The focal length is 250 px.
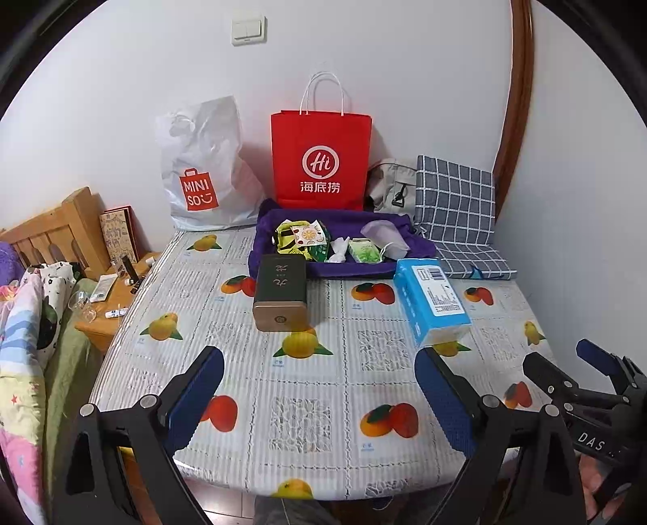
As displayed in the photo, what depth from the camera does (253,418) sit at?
0.928 feet

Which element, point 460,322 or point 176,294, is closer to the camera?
point 460,322

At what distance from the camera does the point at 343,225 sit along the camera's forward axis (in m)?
0.612

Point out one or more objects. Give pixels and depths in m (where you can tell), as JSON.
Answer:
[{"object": "tabletop", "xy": [324, 408], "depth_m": 0.301}, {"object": "green tissue packet", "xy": [364, 249], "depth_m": 0.502}, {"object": "crumpled clear bag", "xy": [386, 236]}]

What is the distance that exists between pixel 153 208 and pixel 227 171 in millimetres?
448

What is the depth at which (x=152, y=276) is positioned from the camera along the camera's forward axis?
46.1 cm

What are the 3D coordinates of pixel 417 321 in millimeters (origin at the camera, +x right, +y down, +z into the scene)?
(157, 66, 373)

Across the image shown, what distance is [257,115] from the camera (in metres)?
0.539

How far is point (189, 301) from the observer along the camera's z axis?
0.419m

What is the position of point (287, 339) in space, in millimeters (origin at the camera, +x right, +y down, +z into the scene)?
(-50, 92, 379)

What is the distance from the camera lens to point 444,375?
8.4cm

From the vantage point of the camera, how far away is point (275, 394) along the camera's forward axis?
0.311 meters

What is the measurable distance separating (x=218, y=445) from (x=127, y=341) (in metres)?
0.250

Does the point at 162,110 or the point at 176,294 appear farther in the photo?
the point at 162,110

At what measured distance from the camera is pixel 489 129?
54.4 cm

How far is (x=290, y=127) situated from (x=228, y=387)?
1.721 ft

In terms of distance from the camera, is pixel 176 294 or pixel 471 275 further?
pixel 471 275

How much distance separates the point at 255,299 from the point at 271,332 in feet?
0.221
